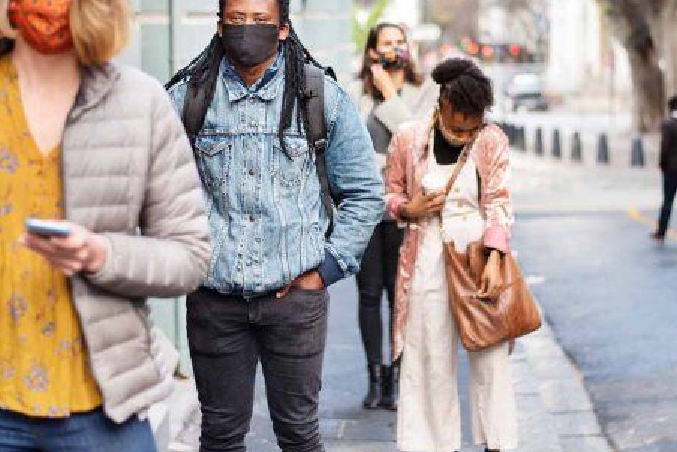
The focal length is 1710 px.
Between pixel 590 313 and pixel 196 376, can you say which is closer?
pixel 196 376

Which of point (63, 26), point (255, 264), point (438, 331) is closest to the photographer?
point (63, 26)

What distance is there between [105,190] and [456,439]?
11.2 ft

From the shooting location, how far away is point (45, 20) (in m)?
3.10

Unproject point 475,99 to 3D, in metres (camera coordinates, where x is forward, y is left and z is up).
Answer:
(6.10, -0.49, 0.45)

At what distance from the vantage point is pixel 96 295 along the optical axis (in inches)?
124

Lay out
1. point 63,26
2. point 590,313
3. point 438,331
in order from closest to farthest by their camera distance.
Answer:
point 63,26 < point 438,331 < point 590,313

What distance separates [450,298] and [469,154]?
54 centimetres

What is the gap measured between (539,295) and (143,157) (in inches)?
382

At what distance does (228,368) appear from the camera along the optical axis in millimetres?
4747

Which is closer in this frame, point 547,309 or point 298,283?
point 298,283

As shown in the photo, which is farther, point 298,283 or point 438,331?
point 438,331

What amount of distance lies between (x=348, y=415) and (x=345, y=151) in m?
3.36

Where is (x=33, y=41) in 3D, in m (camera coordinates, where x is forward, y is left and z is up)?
(3.13, 0.56, 0.34)

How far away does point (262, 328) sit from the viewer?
4729mm

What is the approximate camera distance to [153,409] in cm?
676

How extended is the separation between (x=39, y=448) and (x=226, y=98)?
1677mm

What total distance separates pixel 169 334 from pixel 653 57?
30.8 m

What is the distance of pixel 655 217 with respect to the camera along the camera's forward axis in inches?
757

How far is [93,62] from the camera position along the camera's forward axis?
3.16 meters

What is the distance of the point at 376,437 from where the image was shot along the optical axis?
750 cm

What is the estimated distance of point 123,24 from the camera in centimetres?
317

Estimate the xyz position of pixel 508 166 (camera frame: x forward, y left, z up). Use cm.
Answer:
(639, -64, 22)
